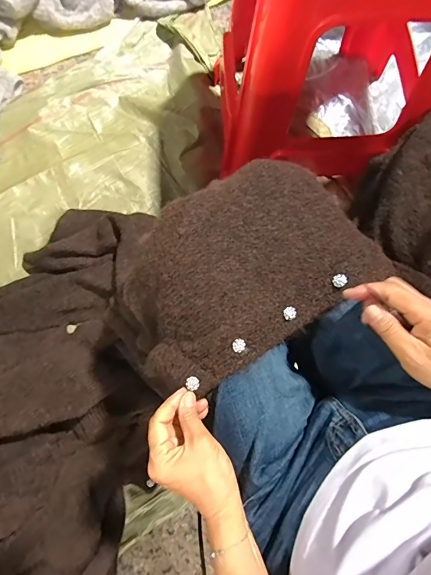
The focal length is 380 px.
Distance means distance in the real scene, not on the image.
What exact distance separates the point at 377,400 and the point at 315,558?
0.165 meters

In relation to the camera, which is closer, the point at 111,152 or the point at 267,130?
the point at 267,130

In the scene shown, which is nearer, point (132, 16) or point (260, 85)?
point (260, 85)

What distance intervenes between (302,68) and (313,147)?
0.607 feet

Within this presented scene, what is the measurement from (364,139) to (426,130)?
109mm

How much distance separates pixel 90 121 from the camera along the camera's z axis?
969mm

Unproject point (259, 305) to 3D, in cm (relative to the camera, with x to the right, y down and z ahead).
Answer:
(4.8, 1.9, 41.3)

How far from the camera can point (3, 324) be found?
810 mm

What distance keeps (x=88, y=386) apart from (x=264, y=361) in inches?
16.18

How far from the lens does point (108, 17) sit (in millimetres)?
1040

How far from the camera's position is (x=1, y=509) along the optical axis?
54.6cm

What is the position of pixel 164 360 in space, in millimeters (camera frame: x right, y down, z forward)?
(-59, 83, 430)

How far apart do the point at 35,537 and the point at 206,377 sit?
1.425 feet

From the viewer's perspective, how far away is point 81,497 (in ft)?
2.173

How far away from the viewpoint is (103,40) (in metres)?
1.040

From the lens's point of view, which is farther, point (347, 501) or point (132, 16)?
point (132, 16)

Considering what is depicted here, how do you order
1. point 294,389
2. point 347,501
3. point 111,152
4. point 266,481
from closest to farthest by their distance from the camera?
point 347,501 < point 266,481 < point 294,389 < point 111,152

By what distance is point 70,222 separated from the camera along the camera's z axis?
2.721ft

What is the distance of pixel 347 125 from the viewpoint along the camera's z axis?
953mm

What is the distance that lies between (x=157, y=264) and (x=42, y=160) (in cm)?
67.6

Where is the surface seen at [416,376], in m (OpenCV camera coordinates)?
(0.187, 0.083, 0.351)

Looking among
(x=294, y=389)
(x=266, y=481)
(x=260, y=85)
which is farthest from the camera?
(x=260, y=85)

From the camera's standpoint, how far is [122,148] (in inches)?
37.03
